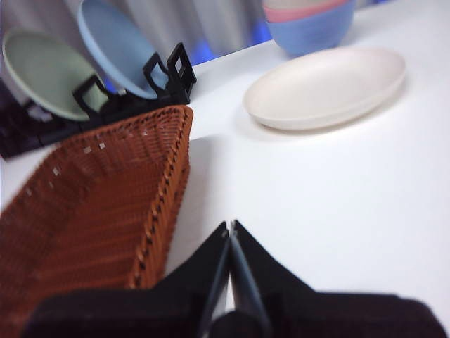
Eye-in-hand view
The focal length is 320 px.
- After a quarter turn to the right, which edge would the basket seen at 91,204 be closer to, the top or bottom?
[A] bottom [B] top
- B
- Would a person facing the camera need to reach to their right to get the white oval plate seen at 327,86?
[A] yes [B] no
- B
